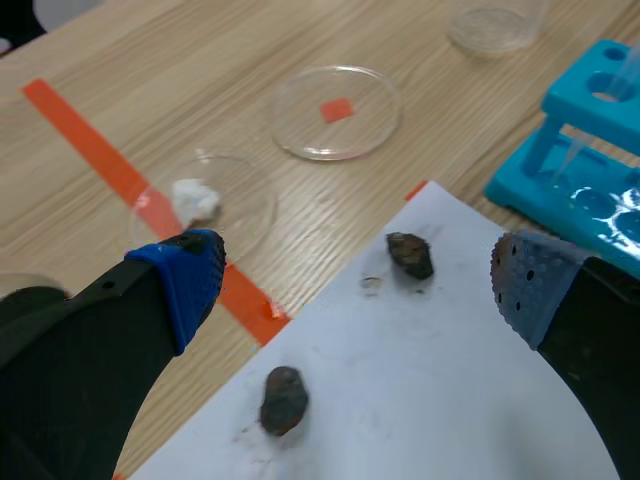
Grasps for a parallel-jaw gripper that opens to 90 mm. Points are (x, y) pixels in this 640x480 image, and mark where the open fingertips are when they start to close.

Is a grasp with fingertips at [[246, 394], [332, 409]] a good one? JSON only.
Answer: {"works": true}

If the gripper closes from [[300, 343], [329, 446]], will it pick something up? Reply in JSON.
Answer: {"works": false, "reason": "slips"}

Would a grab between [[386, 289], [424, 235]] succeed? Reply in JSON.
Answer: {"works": true}

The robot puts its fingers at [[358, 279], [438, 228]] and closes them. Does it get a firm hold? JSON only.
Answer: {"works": true}

